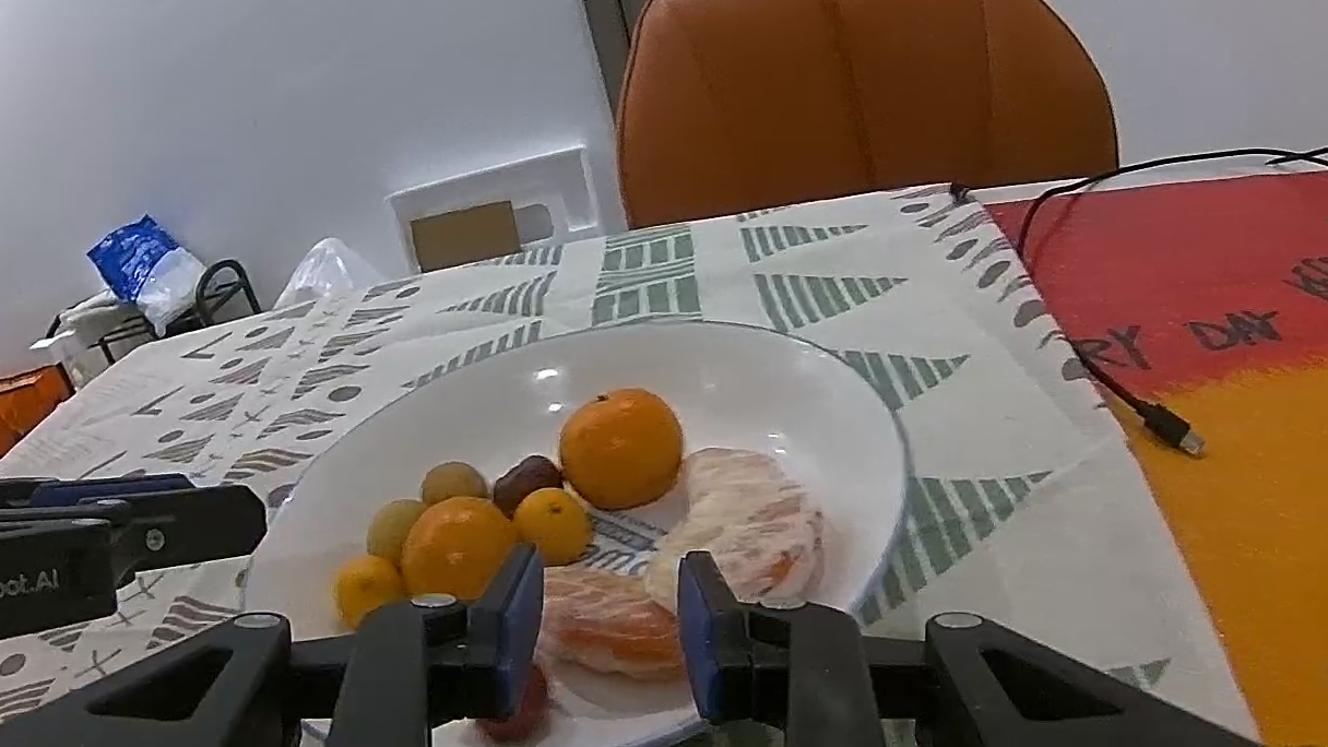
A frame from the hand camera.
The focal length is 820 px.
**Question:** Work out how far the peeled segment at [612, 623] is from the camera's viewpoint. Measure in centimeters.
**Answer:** about 20.3 centimeters

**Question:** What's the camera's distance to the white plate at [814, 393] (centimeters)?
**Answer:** about 26.4 centimeters

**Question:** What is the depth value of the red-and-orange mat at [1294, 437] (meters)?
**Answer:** about 0.218 meters

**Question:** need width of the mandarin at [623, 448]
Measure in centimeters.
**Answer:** about 4.2 centimeters

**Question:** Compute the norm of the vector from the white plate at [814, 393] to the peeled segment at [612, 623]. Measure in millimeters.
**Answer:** about 107 millimeters

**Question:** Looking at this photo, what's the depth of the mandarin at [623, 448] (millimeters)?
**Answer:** about 264 millimeters

